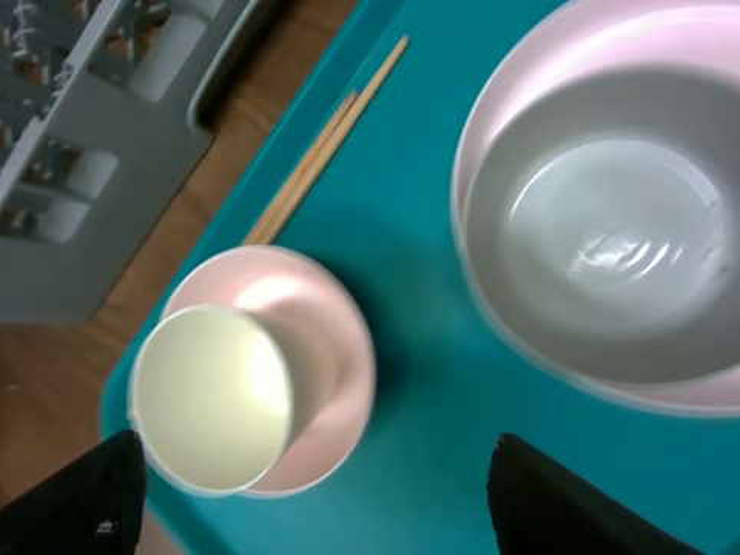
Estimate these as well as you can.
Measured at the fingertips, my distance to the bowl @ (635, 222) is 19.9 centimeters.
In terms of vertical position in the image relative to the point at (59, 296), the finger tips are further down.
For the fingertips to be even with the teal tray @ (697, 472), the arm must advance 9.1 centimeters.
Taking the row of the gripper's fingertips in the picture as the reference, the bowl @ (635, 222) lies above it.
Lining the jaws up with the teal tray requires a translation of 16.7 centimeters right and 9.8 centimeters down.
